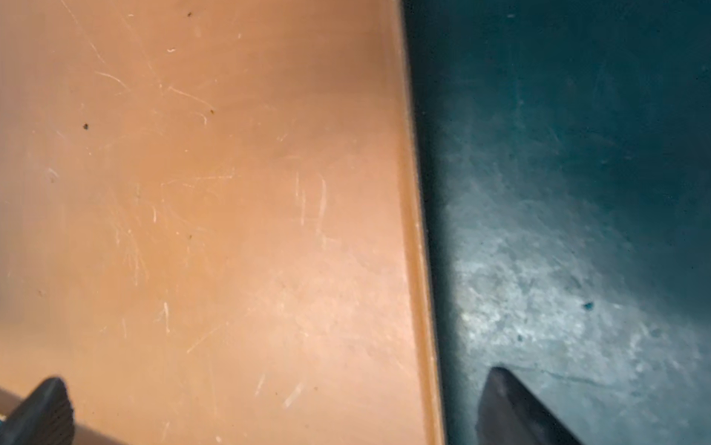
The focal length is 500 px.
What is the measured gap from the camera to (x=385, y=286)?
176mm

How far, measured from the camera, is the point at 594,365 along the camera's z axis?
161 millimetres

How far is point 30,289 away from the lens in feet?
0.876

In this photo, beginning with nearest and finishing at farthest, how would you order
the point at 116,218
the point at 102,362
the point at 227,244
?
the point at 227,244 < the point at 116,218 < the point at 102,362

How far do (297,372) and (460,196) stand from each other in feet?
0.294

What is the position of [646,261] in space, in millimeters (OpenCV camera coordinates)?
(71, 7, 147)

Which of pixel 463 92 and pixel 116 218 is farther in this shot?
pixel 116 218

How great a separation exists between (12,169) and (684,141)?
0.946 ft

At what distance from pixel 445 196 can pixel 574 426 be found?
0.068 metres

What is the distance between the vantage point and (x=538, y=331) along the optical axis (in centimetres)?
16.4

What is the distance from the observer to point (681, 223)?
14.2cm

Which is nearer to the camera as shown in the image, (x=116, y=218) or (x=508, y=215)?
(x=508, y=215)

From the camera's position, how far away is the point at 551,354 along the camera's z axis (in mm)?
165

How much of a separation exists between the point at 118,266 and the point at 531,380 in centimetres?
17.3

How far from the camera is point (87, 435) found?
0.272m

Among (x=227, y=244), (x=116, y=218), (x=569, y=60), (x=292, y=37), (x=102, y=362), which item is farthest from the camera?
(x=102, y=362)

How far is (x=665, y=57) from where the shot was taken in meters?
0.131

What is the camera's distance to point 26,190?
0.246 metres

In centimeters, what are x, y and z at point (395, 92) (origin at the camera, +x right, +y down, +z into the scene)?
(1.2, -3.8, 15.4)

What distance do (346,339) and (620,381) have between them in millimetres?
78

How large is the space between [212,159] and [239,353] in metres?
0.075

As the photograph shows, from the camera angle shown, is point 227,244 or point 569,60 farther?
point 227,244

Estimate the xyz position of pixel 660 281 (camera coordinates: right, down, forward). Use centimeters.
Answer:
(7.4, 1.1, 14.7)
